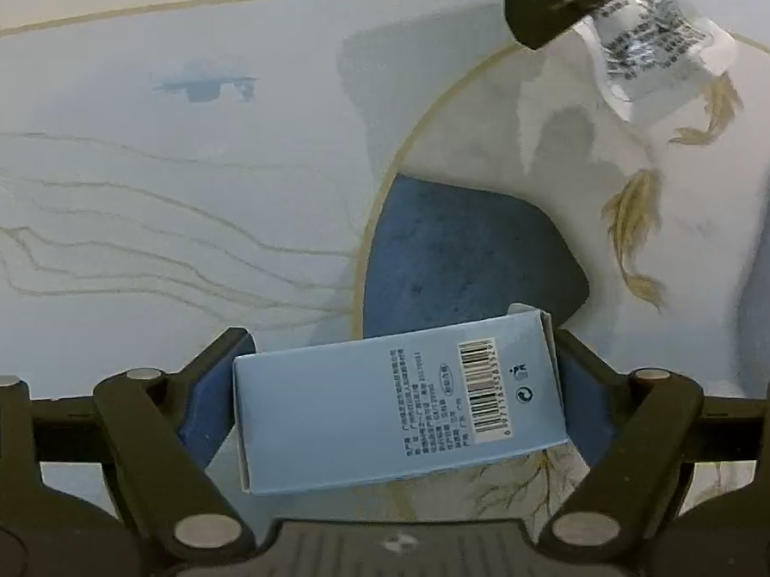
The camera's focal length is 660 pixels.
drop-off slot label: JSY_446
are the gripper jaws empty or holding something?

holding something

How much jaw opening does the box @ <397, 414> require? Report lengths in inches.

roughly 1.1 inches

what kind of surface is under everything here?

a pale patterned surface with gold lines and fish

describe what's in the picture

A gripper is holding a light blue box with a barcode above a decorated surface, with a crinkled, printed white and silver packet near the top edge.

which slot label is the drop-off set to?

The drop-off slot label is JSY_446.

